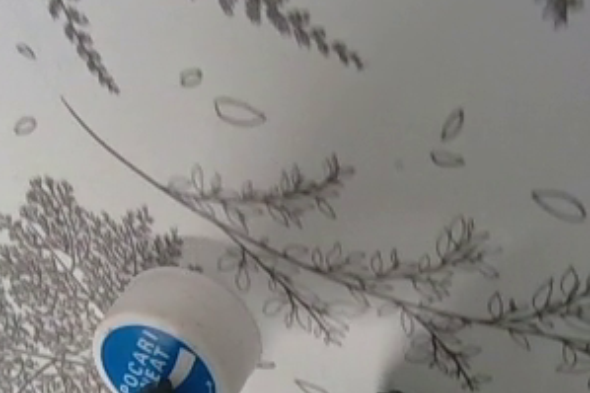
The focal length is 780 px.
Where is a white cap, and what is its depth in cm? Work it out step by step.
Location: (174, 326)
Edge pixels: (113, 306), (243, 384)
Size in the image = √((243 - 113)² + (384 - 306)²) = 152 px
Physical size ≈ 2.9 cm
Distance from the camera = focal length · physical size / size in the image = 780 · 2.9 / 152 = 14.9 cm
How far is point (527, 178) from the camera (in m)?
0.11
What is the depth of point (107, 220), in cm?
14.8
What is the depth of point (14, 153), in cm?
14.7
